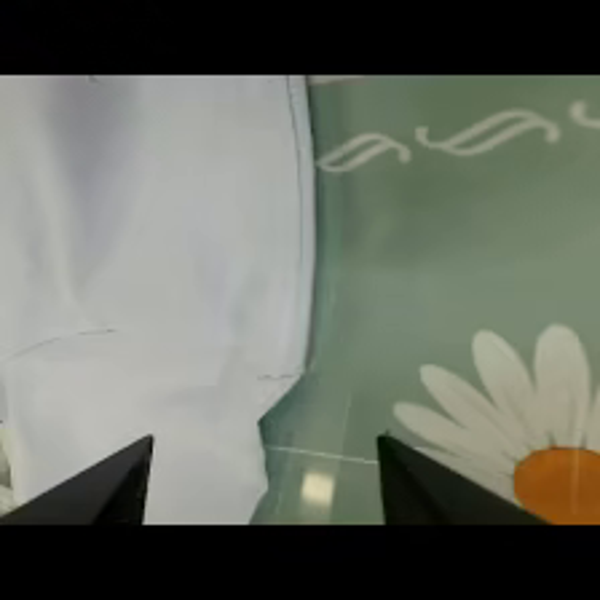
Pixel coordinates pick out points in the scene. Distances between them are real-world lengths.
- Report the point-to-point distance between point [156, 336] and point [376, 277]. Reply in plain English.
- Between point [156, 336] and point [376, 277], the distance is 4.5 inches.
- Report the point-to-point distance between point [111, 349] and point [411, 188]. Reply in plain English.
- Between point [111, 349] and point [411, 188], the distance is 6.9 inches.
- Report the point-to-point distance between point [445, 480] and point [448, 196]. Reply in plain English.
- Between point [445, 480] and point [448, 196], the distance is 3.1 inches.
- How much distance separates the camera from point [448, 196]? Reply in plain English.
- From the viewpoint of this photo, point [448, 196] is 6.9 inches away.
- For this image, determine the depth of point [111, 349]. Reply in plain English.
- The range from the camera to point [111, 349] is 11.8 inches.
